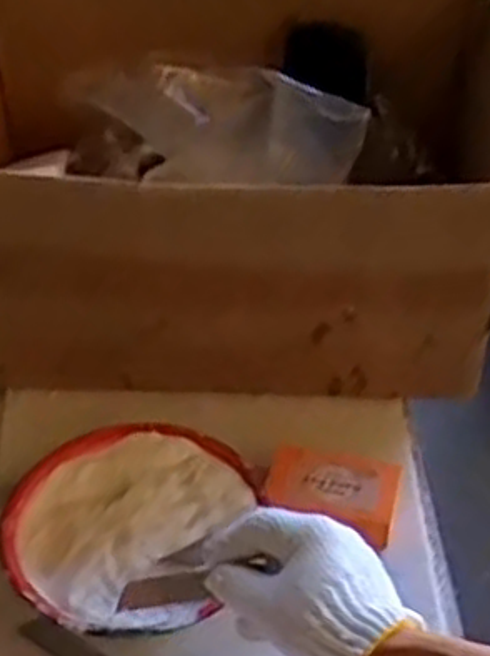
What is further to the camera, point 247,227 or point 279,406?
point 279,406

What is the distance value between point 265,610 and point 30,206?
30.3cm

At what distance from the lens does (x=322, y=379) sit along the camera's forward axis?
2.591 feet

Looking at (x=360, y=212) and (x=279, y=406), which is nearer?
(x=360, y=212)

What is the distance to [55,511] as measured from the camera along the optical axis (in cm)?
69.0

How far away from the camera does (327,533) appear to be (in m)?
0.541

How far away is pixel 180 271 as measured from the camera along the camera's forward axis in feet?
2.303

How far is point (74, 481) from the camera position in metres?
0.698

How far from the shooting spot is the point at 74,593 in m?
0.627

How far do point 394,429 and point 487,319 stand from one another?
0.116 metres

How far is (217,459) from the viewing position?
700 millimetres

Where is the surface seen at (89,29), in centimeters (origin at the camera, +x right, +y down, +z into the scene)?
(-12.5, -23.9, 91.2)

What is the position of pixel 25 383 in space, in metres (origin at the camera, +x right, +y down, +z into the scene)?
(-0.165, 0.044, 0.803)

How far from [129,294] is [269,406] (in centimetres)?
15.0

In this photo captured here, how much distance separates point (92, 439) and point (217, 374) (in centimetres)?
12.1

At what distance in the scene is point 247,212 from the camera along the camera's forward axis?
0.653m

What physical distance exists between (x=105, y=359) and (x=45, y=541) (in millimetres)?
163

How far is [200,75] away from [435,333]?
338 mm

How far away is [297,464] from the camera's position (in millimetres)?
707

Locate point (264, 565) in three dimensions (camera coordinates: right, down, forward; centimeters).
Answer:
(1.0, 13.2, 56.3)
